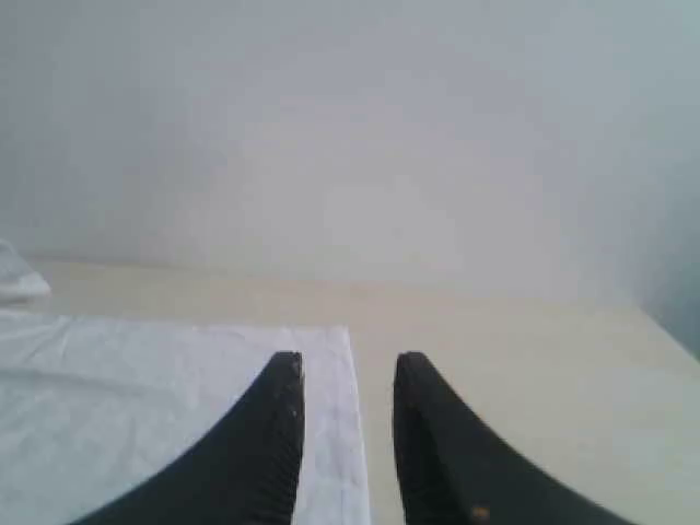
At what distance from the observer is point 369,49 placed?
1.961 ft

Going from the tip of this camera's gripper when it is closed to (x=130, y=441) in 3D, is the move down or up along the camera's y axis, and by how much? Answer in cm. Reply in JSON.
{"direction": "down", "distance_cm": 11.5}

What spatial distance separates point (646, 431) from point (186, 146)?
1.842 ft

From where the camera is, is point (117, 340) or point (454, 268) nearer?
point (117, 340)

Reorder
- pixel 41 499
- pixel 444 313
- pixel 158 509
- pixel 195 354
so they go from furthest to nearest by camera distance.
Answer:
pixel 444 313 → pixel 195 354 → pixel 41 499 → pixel 158 509

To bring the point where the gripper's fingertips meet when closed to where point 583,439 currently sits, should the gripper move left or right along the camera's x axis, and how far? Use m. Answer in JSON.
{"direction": "right", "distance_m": 0.199}

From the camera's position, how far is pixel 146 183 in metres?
0.67

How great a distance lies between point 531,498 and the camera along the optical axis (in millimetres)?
66

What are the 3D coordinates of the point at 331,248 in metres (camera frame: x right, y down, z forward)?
(-0.022, 0.009, 0.703)

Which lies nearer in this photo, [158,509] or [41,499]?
[158,509]

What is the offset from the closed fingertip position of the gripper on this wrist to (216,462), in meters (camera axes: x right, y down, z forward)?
(-0.018, -0.002, -0.046)

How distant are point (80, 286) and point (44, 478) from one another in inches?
11.27

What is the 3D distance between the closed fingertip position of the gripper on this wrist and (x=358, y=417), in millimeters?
352

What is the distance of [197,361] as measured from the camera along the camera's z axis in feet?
1.64

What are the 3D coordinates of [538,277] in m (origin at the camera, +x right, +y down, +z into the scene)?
(0.252, 0.047, 0.717)

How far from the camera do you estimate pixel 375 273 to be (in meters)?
0.72

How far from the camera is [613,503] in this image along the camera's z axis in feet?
1.30

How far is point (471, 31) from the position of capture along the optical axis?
0.59 meters

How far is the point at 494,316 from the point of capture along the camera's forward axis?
25.75 inches

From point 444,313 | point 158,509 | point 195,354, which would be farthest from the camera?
point 444,313

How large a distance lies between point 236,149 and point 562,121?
0.38 meters

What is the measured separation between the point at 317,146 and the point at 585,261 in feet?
1.24

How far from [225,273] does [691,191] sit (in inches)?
23.04

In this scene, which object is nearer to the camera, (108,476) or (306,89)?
(108,476)

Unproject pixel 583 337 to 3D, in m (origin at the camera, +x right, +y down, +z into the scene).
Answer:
(0.273, 0.111, 0.631)

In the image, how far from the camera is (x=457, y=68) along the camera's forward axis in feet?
1.99

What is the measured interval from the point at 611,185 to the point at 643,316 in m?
0.18
